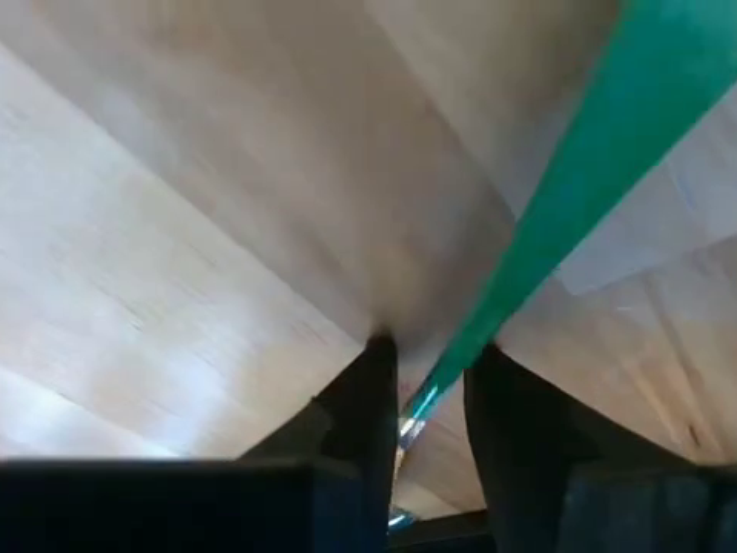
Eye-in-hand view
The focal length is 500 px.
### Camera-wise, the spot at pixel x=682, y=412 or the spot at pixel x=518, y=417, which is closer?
The spot at pixel x=518, y=417.

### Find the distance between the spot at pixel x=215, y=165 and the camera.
7.9 cm.

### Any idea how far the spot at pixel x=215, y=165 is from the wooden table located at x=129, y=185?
1.6 cm.

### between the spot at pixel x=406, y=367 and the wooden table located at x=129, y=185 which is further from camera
The spot at pixel x=406, y=367.

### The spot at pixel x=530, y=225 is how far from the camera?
7.9 cm.

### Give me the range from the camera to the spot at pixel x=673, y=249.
8.0 cm.

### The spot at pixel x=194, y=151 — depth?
7.7 cm.

